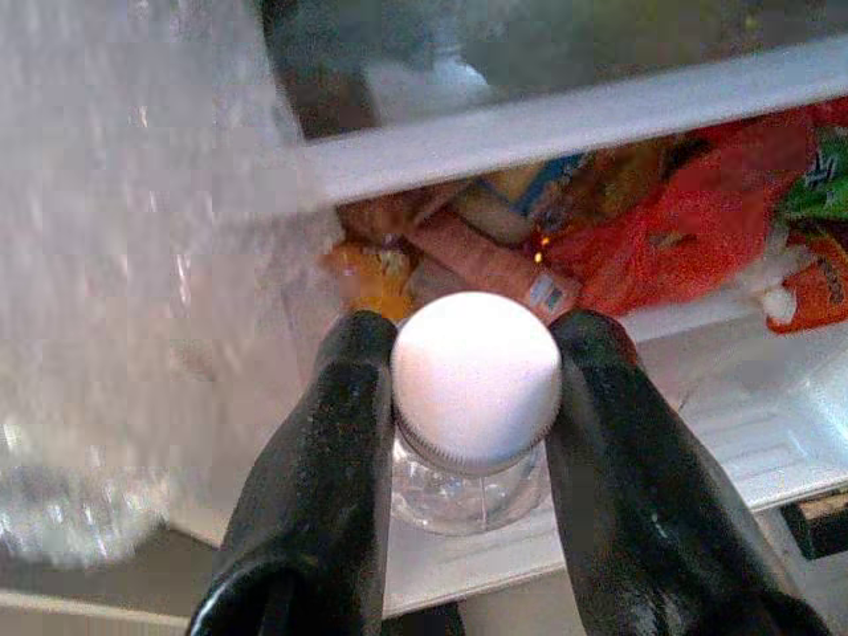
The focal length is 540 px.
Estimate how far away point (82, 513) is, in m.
0.132
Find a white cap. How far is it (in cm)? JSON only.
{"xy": [475, 361], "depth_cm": 8.8}
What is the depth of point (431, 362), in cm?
8.8
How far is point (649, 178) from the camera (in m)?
0.388
